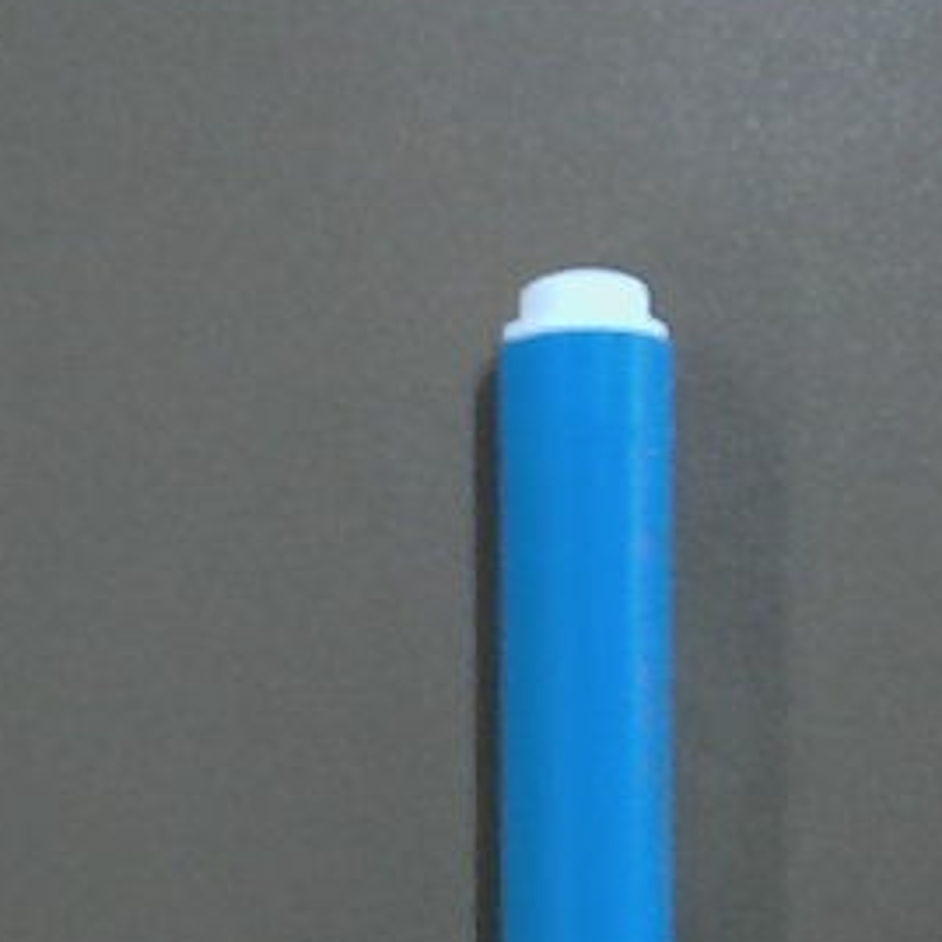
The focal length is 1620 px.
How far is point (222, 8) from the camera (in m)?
0.156
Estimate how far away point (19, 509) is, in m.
0.154
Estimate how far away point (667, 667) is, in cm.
14.4
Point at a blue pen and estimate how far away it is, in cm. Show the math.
Pixel: (586, 428)
Edges: (500, 840), (668, 840)
Apparent span = 668 - 500 = 168 px
Actual span ≈ 1.5 cm
Depth = focal length × actual span / apparent span = 1620 × 1.5 / 168 = 14.5 cm
